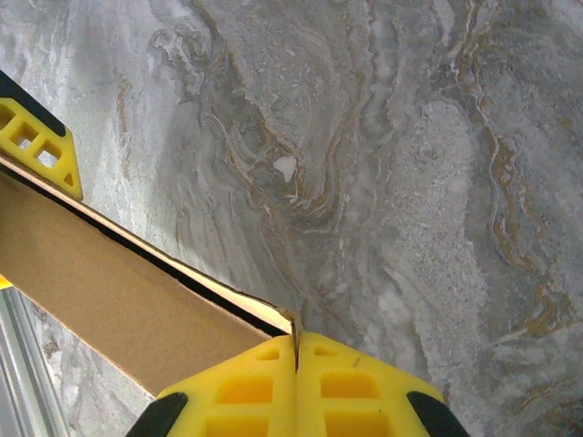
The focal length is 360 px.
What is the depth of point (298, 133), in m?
0.289
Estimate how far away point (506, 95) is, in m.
0.239
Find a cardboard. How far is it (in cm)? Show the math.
Location: (165, 322)
Edge pixels: (91, 345), (147, 243)
Size in pixels = √((147 - 91)² + (345 - 243)²) = 116 px
True size ≈ 4.3 cm
Depth = focal length × true size / size in pixels = 360 × 4.3 / 116 = 13.3 cm
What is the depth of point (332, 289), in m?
0.254
